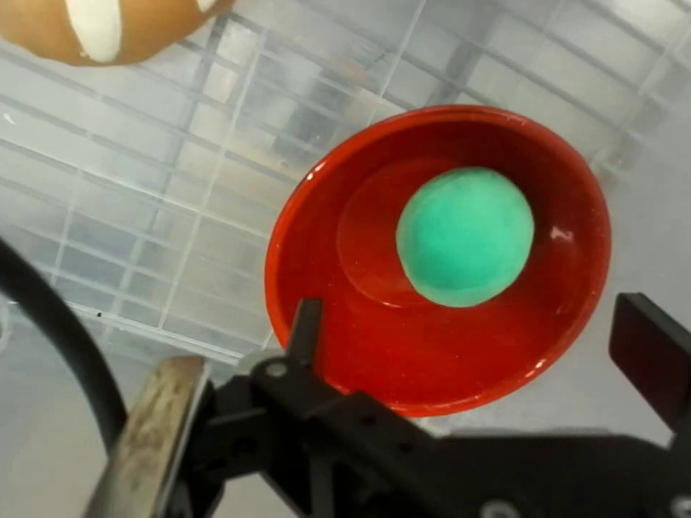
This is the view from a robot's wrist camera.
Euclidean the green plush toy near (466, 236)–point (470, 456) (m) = 0.17
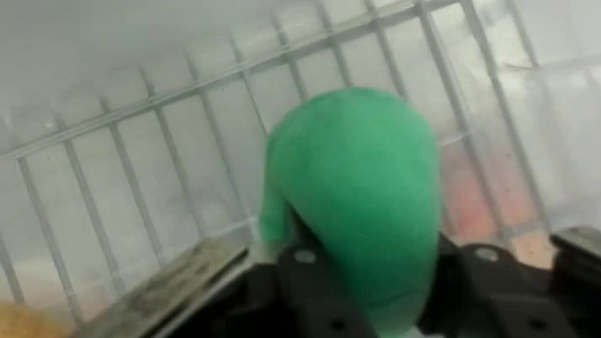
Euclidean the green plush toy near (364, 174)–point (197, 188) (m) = 0.12
